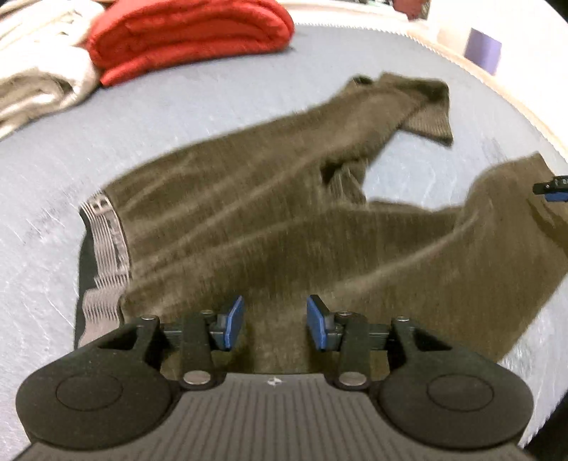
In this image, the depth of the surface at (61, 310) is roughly 20.9cm.
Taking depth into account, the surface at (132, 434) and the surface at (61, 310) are 27.3cm apart.
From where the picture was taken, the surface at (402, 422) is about 4.2cm away.
